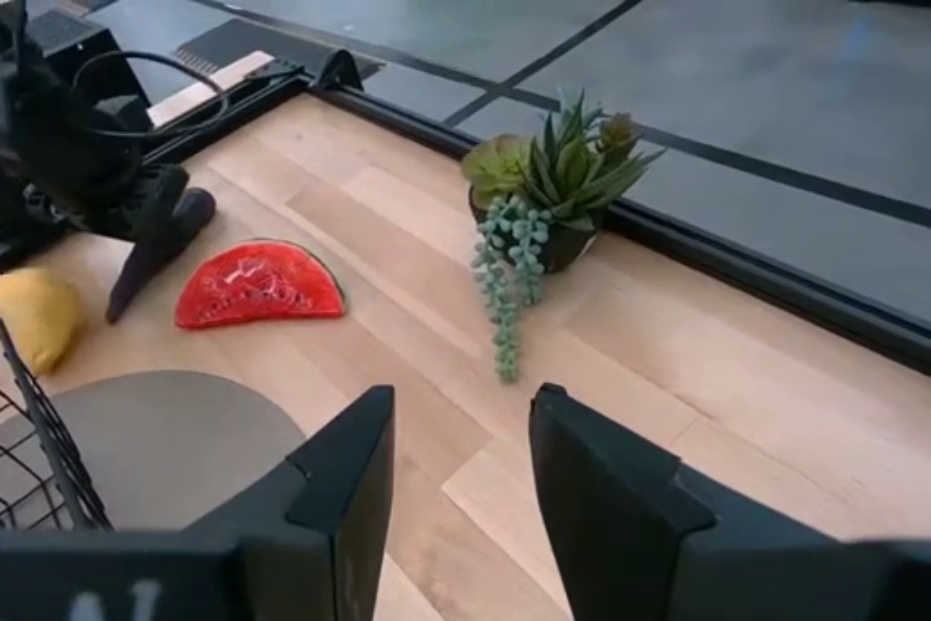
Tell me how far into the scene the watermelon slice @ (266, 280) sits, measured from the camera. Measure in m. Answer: 0.483 m.
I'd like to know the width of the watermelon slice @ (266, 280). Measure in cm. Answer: 6.8 cm.
